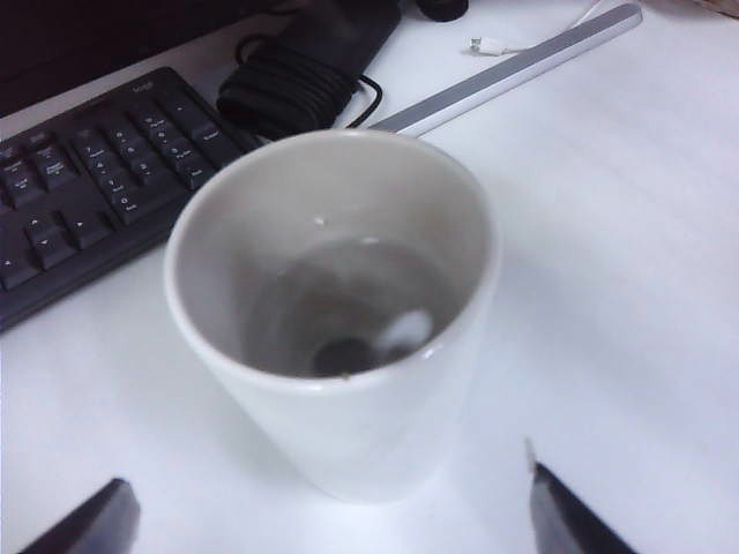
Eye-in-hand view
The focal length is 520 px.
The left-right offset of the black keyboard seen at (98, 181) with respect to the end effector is 15.0 centimetres left.
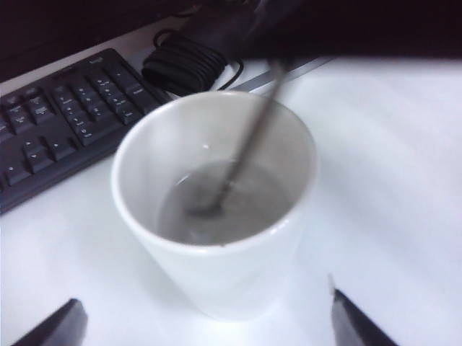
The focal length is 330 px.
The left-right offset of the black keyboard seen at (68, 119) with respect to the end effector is 14.6 centimetres left.
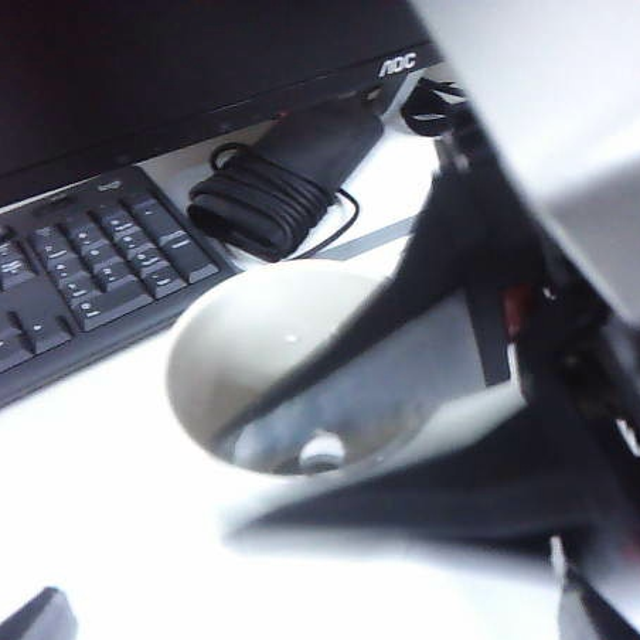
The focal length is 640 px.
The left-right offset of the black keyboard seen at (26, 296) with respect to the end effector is 17.7 centimetres left.
